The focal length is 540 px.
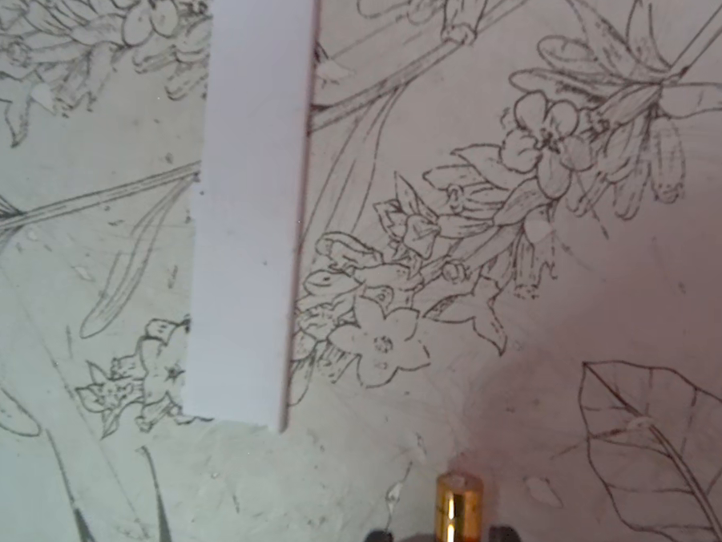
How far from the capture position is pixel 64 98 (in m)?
0.15

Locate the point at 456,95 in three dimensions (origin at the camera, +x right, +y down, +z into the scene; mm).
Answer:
(23, -38, 122)

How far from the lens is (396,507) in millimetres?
127

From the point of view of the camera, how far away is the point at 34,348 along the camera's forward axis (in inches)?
5.88

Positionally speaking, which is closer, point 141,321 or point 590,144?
point 590,144

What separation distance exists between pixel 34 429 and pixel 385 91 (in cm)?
11.7

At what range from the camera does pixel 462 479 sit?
0.394 feet

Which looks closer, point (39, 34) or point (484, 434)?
point (484, 434)

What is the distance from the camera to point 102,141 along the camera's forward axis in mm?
143

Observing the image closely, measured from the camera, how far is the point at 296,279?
0.432 ft

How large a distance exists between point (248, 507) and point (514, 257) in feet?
0.28

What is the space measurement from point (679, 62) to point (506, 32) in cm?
3.9

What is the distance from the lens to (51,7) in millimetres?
146

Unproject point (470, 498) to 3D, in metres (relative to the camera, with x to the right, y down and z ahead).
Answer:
(0.024, 0.045, 0.115)

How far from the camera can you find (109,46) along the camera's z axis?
0.467 ft

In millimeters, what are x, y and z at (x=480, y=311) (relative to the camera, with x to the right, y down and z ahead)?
(28, 8, 121)

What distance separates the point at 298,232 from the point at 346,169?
0.70 inches

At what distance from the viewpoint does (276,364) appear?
130 millimetres

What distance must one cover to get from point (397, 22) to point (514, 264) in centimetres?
5.9

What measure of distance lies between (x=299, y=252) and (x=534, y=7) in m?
0.07
